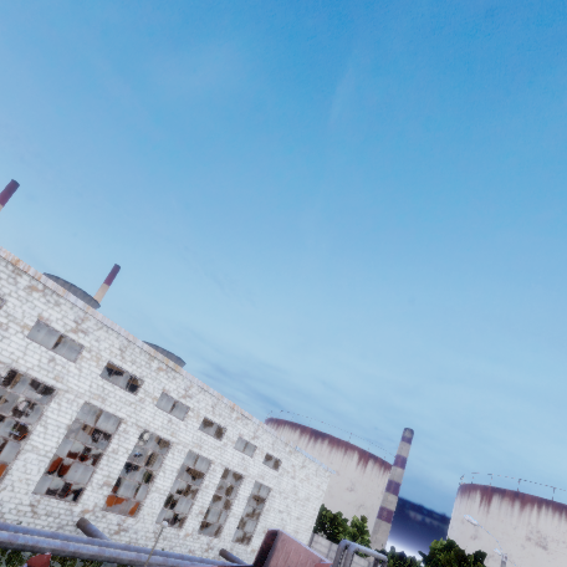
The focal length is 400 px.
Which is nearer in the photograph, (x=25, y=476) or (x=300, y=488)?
(x=25, y=476)

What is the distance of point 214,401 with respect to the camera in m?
28.2

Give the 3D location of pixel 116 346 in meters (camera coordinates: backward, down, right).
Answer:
(-21.88, 3.75, -9.69)

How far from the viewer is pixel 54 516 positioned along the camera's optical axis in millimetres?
18825

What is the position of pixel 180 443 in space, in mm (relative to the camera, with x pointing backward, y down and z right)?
(-25696, 11119, -7105)

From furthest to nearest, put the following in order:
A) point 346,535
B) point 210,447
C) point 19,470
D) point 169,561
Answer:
point 346,535 → point 210,447 → point 169,561 → point 19,470

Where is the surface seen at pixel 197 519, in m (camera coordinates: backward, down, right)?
(-26.92, 17.44, -6.39)

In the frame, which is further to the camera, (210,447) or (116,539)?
(210,447)

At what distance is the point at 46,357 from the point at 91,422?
23992 mm

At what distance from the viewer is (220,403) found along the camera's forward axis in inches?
1132

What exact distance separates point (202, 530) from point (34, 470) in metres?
23.1

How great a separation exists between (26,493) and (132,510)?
9.99 m

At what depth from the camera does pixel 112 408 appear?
71.0 ft

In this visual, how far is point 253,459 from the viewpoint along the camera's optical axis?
3191 centimetres

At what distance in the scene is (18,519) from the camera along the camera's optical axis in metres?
17.4

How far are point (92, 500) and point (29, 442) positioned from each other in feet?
18.0

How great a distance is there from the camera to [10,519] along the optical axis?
17.2 m

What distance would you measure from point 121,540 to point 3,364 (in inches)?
522

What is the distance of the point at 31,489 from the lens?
18.0m

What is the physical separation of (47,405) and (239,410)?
14574 millimetres

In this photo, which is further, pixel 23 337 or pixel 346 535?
pixel 346 535

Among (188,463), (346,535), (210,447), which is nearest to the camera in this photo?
(210,447)

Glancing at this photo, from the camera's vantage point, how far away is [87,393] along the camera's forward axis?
67.1 ft
